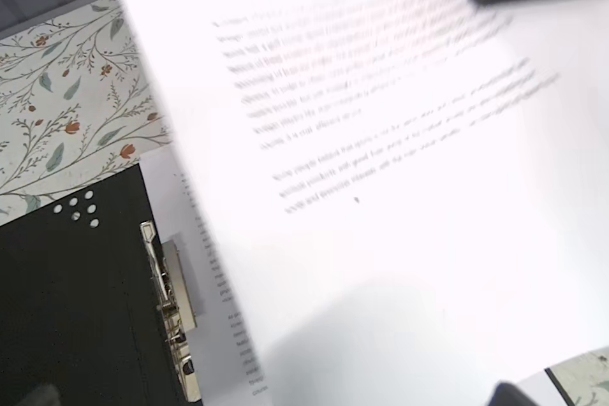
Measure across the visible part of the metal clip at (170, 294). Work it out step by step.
Actual size ≈ 13.2 cm
Edge pixels: (152, 222), (198, 400)
Size in pixels = √((198 − 152)² + (400 − 222)²) = 184 px
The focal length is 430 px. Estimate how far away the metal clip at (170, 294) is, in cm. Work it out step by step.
Distance from the camera = focal length × actual size ÷ size in pixels = 430 × 13.2 ÷ 184 = 30.8 cm
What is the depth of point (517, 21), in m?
0.198
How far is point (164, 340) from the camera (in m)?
0.321
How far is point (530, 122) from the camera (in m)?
0.190
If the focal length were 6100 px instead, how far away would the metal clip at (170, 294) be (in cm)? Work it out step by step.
Distance from the camera = focal length × actual size ÷ size in pixels = 6100 × 13.2 ÷ 184 = 437.6 cm
